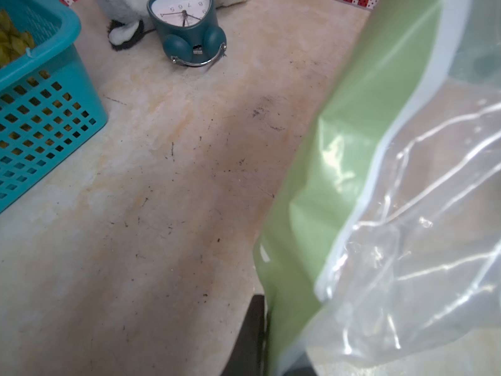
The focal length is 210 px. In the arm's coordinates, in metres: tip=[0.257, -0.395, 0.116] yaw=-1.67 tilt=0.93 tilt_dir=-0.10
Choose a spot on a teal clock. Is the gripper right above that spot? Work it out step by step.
Teal clock: pixel (184, 19)
Spot straight below the gripper: (266, 301)
Offset right in the image ≈ -0.107 m
Offset up in the image ≈ 0.306 m
Image right, in the arm's axes = (cos(yaw), sin(yaw)) = (cos(-1.67), sin(-1.67)) = (-0.099, -0.995)
Image up, in the arm's axes = (-sin(yaw), cos(yaw)) = (0.995, -0.099)
Move = offset right × image right + offset up × image up = -0.107 × (-0.099, -0.995) + 0.306 × (0.995, -0.099) = (0.315, 0.076) m
Target = tip + move = (0.257, -0.395) + (0.315, 0.076) = (0.572, -0.319) m
Distance to move = √(0.315² + 0.076²) = 0.324 m
Lined up (within 0.02 m)? 0.324 ≥ 0.02, so no
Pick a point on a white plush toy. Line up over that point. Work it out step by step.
White plush toy: pixel (126, 12)
Spot straight below the gripper: (266, 301)
Offset right in the image ≈ -0.196 m
Offset up in the image ≈ 0.335 m
Image right, in the arm's axes = (cos(yaw), sin(yaw)) = (cos(-1.67), sin(-1.67)) = (-0.099, -0.995)
Image up, in the arm's axes = (-sin(yaw), cos(yaw)) = (0.995, -0.099)
Move = offset right × image right + offset up × image up = -0.196 × (-0.099, -0.995) + 0.335 × (0.995, -0.099) = (0.353, 0.162) m
Target = tip + move = (0.257, -0.395) + (0.353, 0.162) = (0.610, -0.233) m
Distance to move = √(0.353² + 0.162²) = 0.388 m
Already lined up (within 0.02 m)? 0.388 ≥ 0.02, so no
